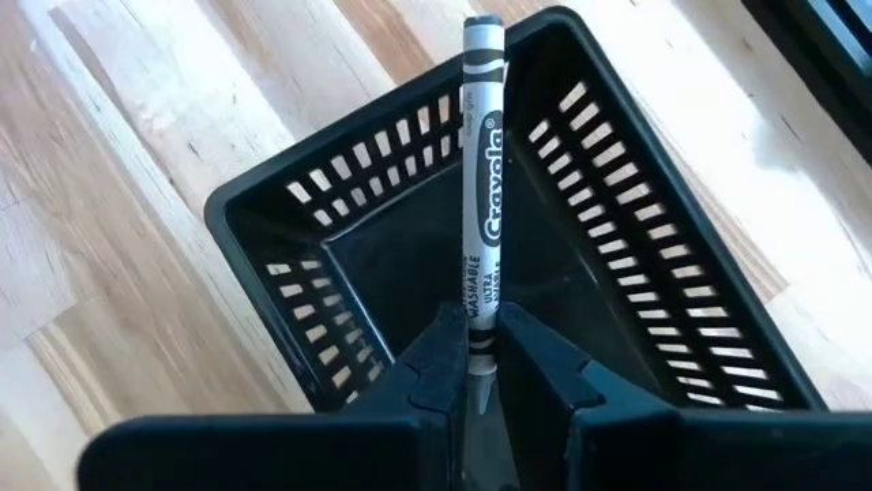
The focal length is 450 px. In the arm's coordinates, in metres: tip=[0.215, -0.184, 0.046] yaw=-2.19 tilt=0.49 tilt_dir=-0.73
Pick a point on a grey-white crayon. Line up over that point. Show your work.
Grey-white crayon: at (483, 191)
Going straight down, the gripper lands at: (463, 315)
Error right in the image ≈ -0.005 m (as if seen from straight overhead; perspective puts the point's pixel right of the landing spot)
Error up in the image ≈ 0.026 m
Image right, in the arm's axes = (cos(yaw), sin(yaw)) = (cos(-2.19), sin(-2.19)) = (-0.580, -0.814)
Image up, in the arm's axes = (-sin(yaw), cos(yaw)) = (0.814, -0.580)
Move = error right × image right + error up × image up = -0.005 × (-0.580, -0.814) + 0.026 × (0.814, -0.580) = (0.024, -0.011) m
Target = tip + move = (0.215, -0.184) + (0.024, -0.011) = (0.239, -0.195) m
Length of the move = √(0.024² + (-0.011)²) = 0.026 m
Lined up already (within 0.02 m)? 0.026 ≥ 0.02, so no
